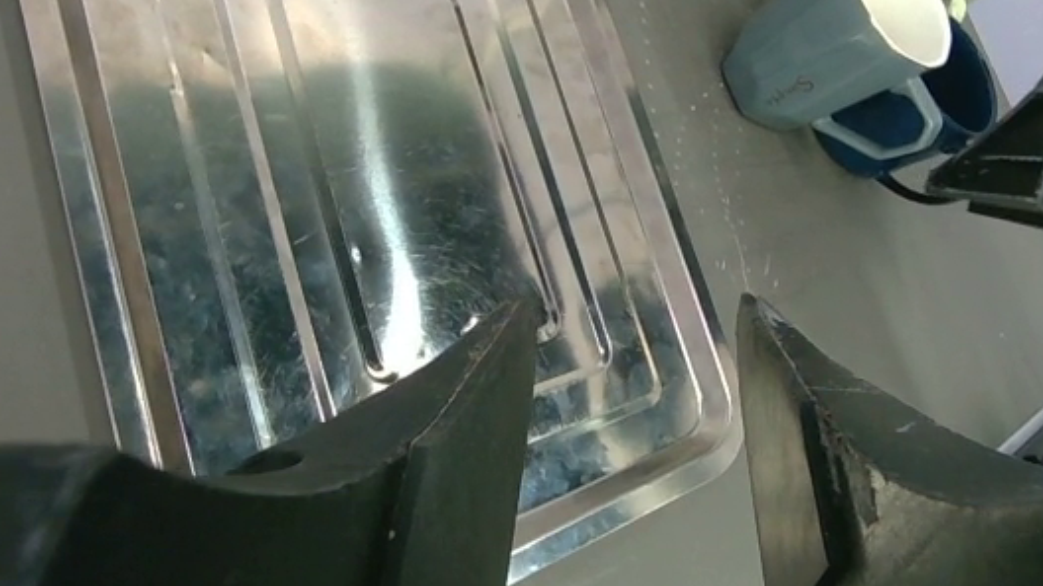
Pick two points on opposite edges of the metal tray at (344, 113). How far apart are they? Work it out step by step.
Physical size ≈ 25.8 cm
Opposite edges: (69, 218), (634, 94)
Apparent size = √((634 − 69)² + (218 − 94)²) = 578 px
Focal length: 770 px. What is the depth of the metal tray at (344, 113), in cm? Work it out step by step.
Depth = focal length × physical size ÷ apparent size = 770 × 25.8 ÷ 578 = 34.4 cm
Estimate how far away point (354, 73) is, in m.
0.33
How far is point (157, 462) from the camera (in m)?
0.24
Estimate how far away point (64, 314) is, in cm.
24.6
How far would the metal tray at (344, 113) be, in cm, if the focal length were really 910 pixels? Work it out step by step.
Depth = focal length × physical size ÷ apparent size = 910 × 25.8 ÷ 578 = 40.6 cm
